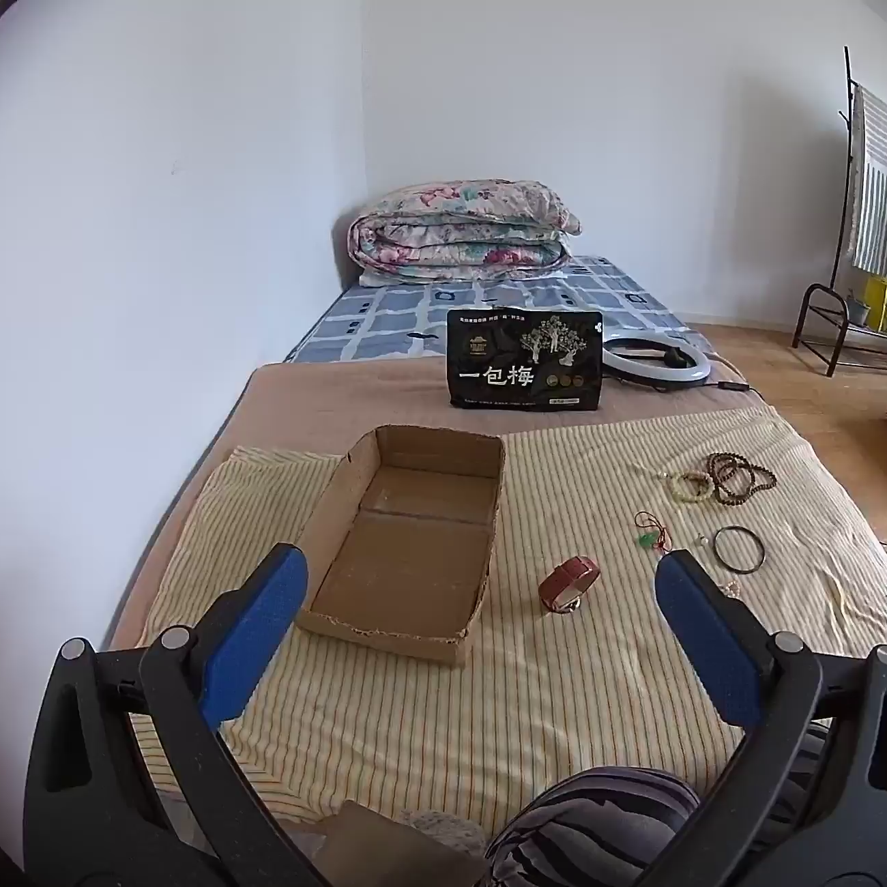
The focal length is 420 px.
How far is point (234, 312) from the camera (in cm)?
65.6
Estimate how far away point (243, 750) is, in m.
0.232
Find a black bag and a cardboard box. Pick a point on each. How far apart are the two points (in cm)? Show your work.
Black bag: at (507, 358), depth ≈ 62.1 cm
Cardboard box: at (398, 537), depth ≈ 43.5 cm
Offset across the image ≈ 25.7 cm
Depth offset = 62.1 - 43.5 = 18.6 cm
Straight-line distance = sqrt(offset across the image^2 + depth offset^2) = sqrt(25.7^2 + 18.6^2) = 31.7 cm
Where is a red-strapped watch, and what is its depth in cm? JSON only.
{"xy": [561, 592], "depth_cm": 33.7}
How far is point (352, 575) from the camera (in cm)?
39.2
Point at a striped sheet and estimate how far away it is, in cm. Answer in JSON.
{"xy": [553, 697], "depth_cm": 29.3}
